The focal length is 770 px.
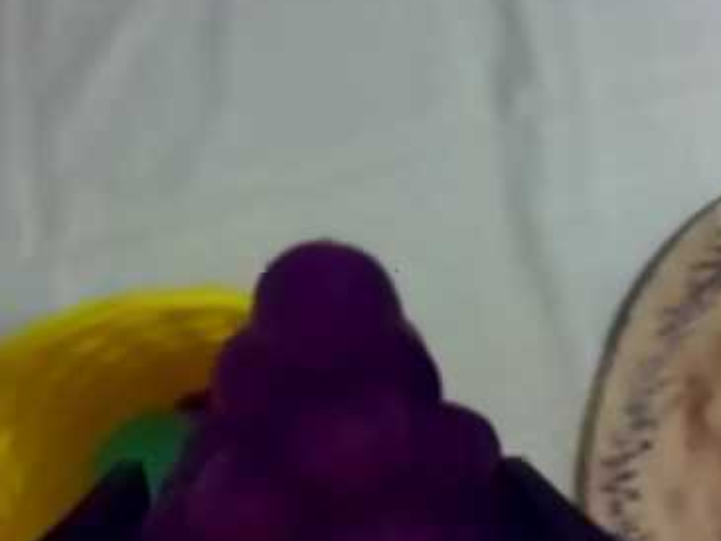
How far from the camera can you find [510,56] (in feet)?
1.34

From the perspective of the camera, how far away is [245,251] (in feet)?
1.30

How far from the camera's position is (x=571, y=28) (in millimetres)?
408

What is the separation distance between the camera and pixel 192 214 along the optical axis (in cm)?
40.6

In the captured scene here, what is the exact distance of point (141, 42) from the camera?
1.421ft

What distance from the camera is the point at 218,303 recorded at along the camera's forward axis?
0.32 metres

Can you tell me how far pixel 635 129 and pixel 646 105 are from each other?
1.6cm

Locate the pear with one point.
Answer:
[155,449]

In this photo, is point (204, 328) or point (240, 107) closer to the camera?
point (204, 328)

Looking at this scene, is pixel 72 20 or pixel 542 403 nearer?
pixel 542 403

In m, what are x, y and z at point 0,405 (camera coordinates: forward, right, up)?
(0.303, -0.156, -0.059)

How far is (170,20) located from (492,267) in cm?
23.9

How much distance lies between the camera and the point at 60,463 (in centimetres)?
33.3

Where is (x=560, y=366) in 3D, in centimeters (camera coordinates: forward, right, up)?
(37.3, 10.0, -4.8)

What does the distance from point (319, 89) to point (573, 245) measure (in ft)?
0.53

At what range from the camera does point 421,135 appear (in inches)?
15.83

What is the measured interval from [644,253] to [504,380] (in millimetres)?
99
